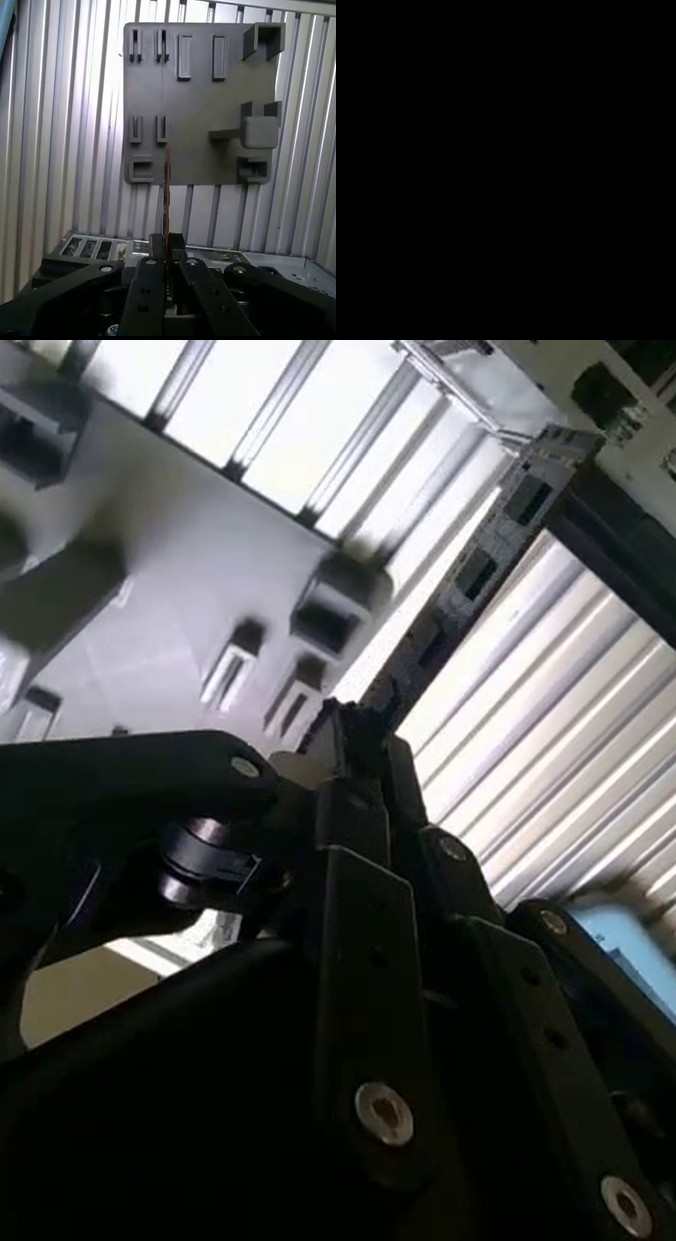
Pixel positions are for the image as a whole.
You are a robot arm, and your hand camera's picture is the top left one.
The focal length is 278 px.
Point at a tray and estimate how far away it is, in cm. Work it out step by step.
Pixel: (199, 105)
Opposite edges: (205, 23), (205, 185)
Span in pixels = 185 - 23 = 162 px
True span ≈ 21.6 cm
Distance from the camera = focal length * true span / span in pixels = 278 * 21.6 / 162 = 37.1 cm
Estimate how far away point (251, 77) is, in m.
0.370
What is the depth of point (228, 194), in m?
0.394
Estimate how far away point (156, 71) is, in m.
0.366
